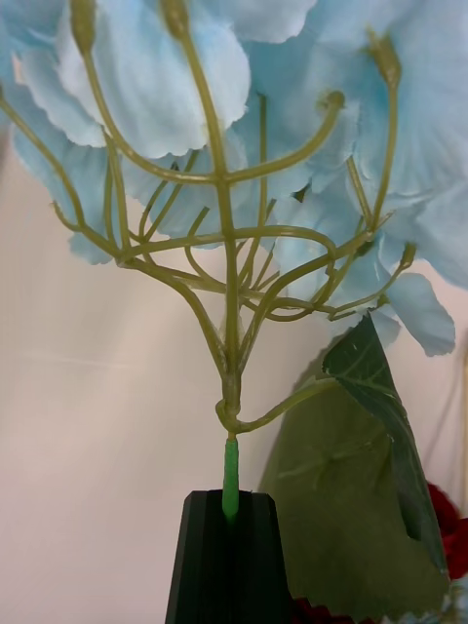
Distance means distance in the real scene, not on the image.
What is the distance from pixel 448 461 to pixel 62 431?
31.8cm

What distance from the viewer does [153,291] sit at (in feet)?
0.913

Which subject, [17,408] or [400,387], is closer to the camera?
[17,408]

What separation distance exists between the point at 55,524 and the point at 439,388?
1.070 feet

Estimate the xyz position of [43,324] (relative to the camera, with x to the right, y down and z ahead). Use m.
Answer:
(-0.135, 0.009, 0.272)

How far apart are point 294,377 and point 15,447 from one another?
0.216 m

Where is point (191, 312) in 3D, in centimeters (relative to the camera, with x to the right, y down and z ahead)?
(-3.0, 0.0, 28.4)

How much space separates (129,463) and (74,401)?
2.52 inches

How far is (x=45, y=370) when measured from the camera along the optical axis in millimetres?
276

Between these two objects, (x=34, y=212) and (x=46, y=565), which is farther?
(x=46, y=565)

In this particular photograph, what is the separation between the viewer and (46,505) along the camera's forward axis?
0.948 ft

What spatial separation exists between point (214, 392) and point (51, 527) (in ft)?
0.539

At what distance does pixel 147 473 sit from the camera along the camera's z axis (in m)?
0.296

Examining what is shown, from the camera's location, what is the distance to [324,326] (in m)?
0.298

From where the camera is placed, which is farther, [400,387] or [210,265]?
[400,387]

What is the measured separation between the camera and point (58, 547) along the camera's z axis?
0.966 ft

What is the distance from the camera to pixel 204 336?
0.287m

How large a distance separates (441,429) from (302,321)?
157 mm

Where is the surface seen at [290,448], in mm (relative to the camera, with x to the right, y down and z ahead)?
(45, 106, 297)

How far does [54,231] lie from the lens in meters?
0.265

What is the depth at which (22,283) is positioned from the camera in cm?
26.6
